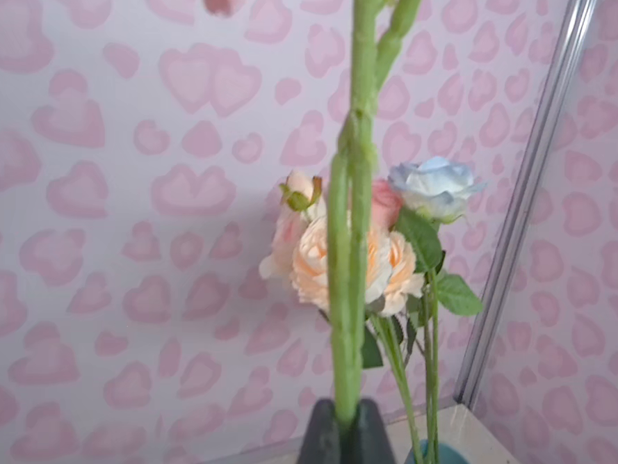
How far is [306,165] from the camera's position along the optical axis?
25.29 inches

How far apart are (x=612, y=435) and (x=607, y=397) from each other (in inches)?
2.05

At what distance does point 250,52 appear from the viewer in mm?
550

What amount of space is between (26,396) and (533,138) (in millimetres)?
831

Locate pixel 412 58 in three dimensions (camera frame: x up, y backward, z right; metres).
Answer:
(0.241, -0.651, 0.153)

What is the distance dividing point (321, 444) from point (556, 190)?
0.86m

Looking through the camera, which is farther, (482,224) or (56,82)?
(482,224)

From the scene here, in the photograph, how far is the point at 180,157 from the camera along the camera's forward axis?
56.1 cm

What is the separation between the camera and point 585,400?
793 millimetres

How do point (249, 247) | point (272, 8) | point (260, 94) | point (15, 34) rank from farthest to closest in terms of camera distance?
point (249, 247) → point (260, 94) → point (272, 8) → point (15, 34)

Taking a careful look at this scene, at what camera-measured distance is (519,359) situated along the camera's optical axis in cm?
90.0

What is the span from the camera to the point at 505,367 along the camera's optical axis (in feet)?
3.04

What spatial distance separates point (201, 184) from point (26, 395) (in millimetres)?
291

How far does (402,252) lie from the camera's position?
379mm

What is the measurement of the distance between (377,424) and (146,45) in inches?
19.73

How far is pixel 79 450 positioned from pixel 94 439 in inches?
0.72

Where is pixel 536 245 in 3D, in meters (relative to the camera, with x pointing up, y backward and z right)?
(-0.021, -0.854, 0.426)

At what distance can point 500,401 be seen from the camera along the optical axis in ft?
3.08

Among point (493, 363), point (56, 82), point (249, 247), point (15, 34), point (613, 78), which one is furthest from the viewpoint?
point (493, 363)

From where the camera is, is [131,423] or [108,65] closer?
[108,65]

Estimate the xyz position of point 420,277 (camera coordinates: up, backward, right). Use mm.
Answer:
(-33, -394, 94)

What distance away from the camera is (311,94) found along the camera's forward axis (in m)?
0.60
